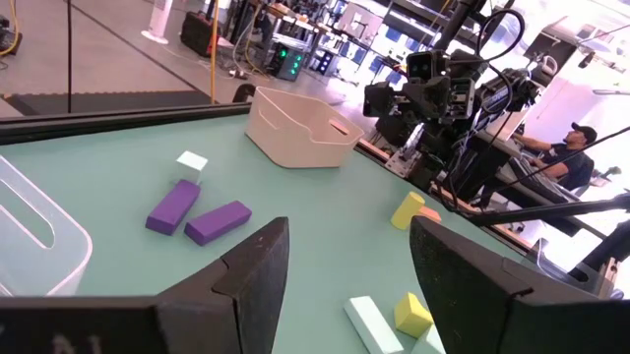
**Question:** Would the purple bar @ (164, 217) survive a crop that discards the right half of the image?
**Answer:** yes

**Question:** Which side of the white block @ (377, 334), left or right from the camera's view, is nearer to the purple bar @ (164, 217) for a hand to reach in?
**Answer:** left

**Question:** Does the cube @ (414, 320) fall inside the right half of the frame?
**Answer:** yes

